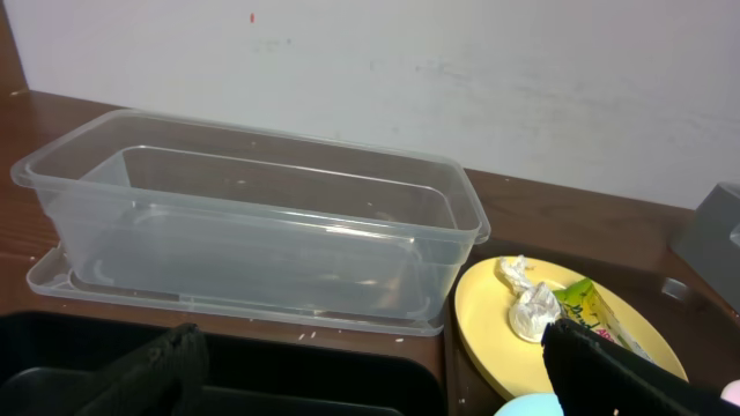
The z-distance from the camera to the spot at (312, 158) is 366mm.
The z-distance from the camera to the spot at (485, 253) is 418mm.
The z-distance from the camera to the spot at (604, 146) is 593mm.
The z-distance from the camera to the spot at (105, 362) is 234mm.
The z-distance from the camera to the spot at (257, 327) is 287mm.
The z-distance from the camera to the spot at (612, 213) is 574mm.
